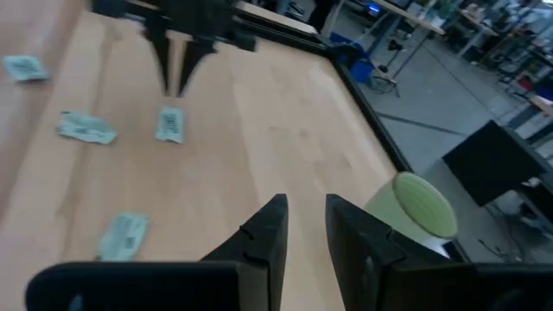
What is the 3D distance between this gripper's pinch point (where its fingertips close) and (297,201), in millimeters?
268

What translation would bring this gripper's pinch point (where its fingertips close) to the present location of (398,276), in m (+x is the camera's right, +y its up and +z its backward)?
(0.013, -0.005, 0.055)

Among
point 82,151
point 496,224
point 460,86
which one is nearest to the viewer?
point 82,151

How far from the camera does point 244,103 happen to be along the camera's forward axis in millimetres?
463

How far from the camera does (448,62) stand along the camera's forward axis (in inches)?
180.44

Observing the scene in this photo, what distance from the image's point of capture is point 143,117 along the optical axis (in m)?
0.353

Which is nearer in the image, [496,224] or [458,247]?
[458,247]

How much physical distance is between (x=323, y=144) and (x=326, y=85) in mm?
209

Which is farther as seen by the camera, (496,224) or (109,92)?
(496,224)

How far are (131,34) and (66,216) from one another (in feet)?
1.078

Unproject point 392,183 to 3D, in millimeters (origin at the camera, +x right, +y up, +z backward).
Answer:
(128, -29, -313)

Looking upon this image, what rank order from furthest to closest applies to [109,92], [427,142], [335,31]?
[335,31], [427,142], [109,92]

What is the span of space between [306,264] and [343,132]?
0.291 metres

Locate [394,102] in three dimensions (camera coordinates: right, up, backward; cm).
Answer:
(121.2, 57.3, -291.2)

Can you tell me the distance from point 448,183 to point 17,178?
258.0 centimetres

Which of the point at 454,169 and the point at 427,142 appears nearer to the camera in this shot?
the point at 454,169

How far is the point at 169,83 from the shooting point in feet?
1.117

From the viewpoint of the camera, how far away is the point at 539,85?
13.084ft

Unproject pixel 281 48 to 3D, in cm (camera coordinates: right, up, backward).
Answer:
(0.7, 25.6, -66.1)

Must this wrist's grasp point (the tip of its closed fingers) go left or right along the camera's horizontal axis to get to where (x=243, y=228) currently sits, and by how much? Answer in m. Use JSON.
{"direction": "left", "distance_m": 0.020}

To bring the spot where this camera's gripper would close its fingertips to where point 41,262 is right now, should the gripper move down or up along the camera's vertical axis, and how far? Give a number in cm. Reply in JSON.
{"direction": "down", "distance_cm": 6.4}

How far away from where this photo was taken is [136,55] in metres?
0.424

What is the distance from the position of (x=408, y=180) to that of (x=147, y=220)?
29.0 cm

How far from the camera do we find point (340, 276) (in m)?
0.088

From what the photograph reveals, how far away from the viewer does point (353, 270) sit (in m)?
0.076

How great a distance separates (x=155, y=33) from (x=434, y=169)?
2.491 m

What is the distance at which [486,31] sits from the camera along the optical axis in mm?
4438
